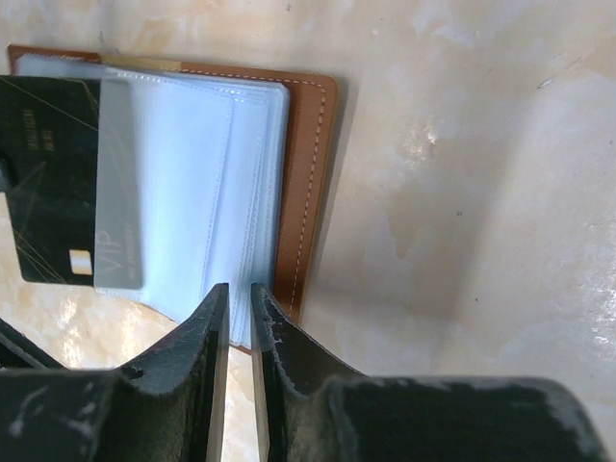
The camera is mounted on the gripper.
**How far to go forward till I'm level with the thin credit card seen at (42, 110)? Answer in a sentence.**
In the gripper's forward direction, the gap from the tips to the thin credit card seen at (42, 110) measures 52mm.

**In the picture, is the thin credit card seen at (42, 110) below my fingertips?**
No.

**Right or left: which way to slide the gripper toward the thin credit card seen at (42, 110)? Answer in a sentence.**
From the hand's current position, the thin credit card seen at (42, 110) is to the left.

